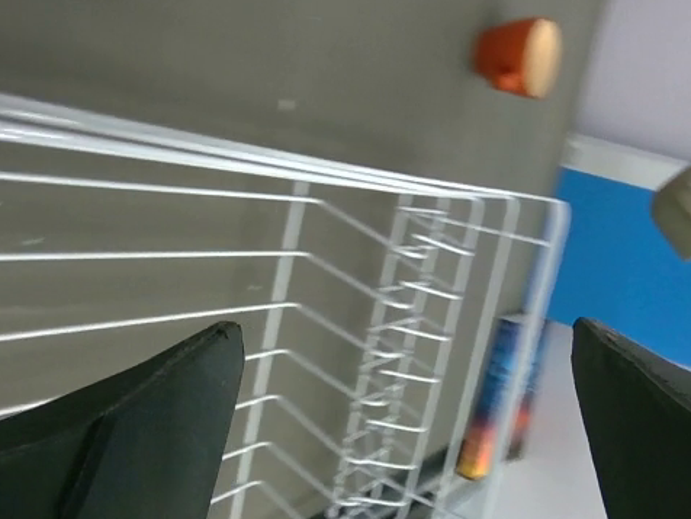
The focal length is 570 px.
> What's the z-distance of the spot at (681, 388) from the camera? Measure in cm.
8.9 centimetres
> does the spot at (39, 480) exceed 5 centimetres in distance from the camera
yes
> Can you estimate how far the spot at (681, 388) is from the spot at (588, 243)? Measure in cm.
69.0 centimetres
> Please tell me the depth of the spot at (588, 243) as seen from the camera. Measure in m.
0.724 metres
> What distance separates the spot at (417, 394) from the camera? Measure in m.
0.556 metres
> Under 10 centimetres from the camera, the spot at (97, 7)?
no
